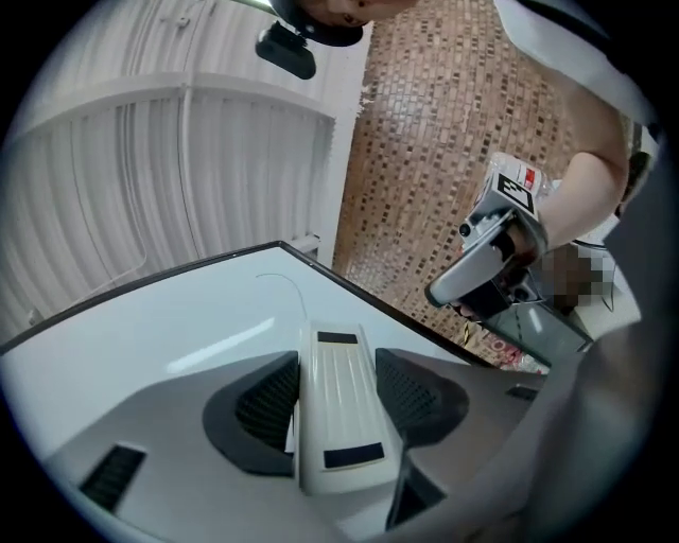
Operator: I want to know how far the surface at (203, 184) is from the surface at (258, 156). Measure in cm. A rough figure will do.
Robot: 58 centimetres
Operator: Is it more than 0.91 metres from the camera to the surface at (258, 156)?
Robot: Yes
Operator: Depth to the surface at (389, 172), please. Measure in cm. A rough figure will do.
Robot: 136 centimetres
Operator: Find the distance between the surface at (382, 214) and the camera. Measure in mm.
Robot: 1601 millimetres
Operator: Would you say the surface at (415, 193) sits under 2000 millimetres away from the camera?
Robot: Yes
